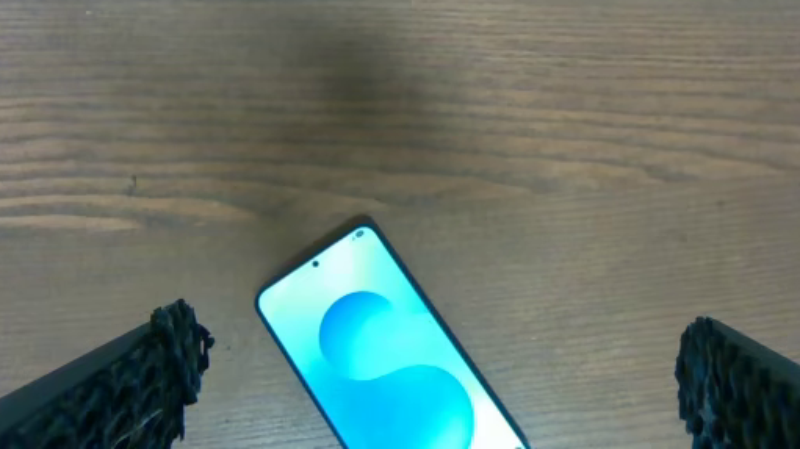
For the next grasp on the phone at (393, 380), shift left or shift right?
1. left 2. right

1. left

How far ahead of your fingertips is the phone, counting only the way the gripper faces?
1. 185 mm 2. 115 mm

2. 115 mm

What is the vertical displacement of the phone from the gripper axis in the gripper's frame?
1. 140 mm down 2. 140 mm up

1. 140 mm down

